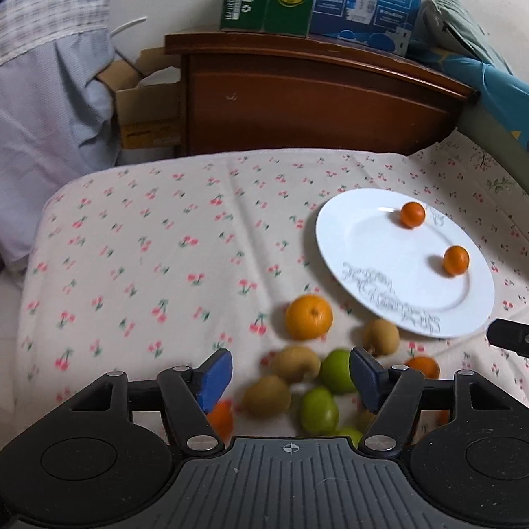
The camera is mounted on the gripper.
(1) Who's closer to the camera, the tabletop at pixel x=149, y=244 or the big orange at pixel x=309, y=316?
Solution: The big orange
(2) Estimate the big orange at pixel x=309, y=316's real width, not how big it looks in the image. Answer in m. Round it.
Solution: 0.04 m
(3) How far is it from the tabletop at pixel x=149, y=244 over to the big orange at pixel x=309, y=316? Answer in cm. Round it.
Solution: 16 cm
